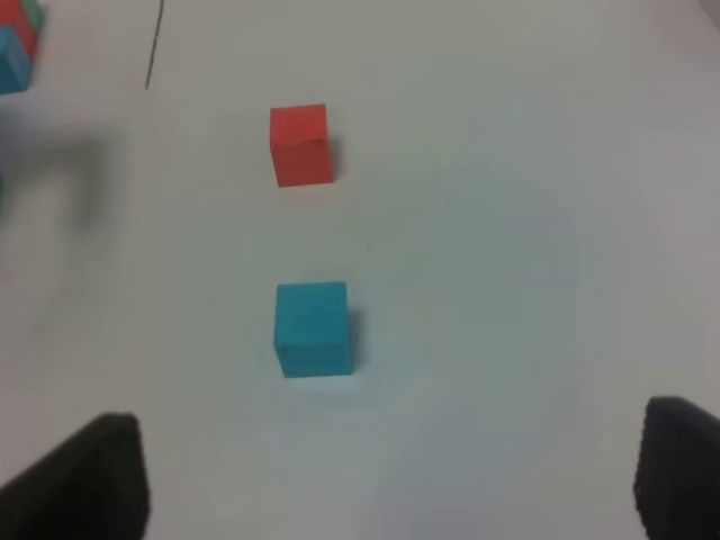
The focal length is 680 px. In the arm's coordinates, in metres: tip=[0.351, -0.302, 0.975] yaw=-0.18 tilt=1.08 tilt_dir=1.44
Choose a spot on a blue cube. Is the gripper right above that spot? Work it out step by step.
Blue cube: at (313, 327)
Going straight down, the gripper lands: below the image
Offset right in the image ≈ -0.047 m
Offset up in the image ≈ 0.157 m
Image right, in the arm's axes = (cos(yaw), sin(yaw)) = (cos(-0.18), sin(-0.18)) = (0.984, -0.179)
Image up, in the arm's axes = (-sin(yaw), cos(yaw)) = (0.179, 0.984)
Move = offset right × image right + offset up × image up = -0.047 × (0.984, -0.179) + 0.157 × (0.179, 0.984) = (-0.018, 0.163) m
New position = tip + move = (0.351, -0.302) + (-0.018, 0.163) = (0.333, -0.139) m
Distance to move = √((-0.018)² + 0.163²) = 0.164 m
Lined up (within 0.02 m)? 0.164 ≥ 0.02, so no
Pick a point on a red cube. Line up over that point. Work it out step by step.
Red cube: at (302, 144)
Going straight down, the gripper lands: below the image
Offset right in the image ≈ -0.059 m
Offset up in the image ≈ 0.300 m
Image right, in the arm's axes = (cos(yaw), sin(yaw)) = (cos(-0.18), sin(-0.18)) = (0.984, -0.179)
Image up, in the arm's axes = (-sin(yaw), cos(yaw)) = (0.179, 0.984)
Move = offset right × image right + offset up × image up = -0.059 × (0.984, -0.179) + 0.300 × (0.179, 0.984) = (-0.004, 0.306) m
New position = tip + move = (0.351, -0.302) + (-0.004, 0.306) = (0.347, 0.004) m
Distance to move = √((-0.004)² + 0.306²) = 0.306 m
Lined up before the move (within 0.02 m)? 0.306 ≥ 0.02, so no
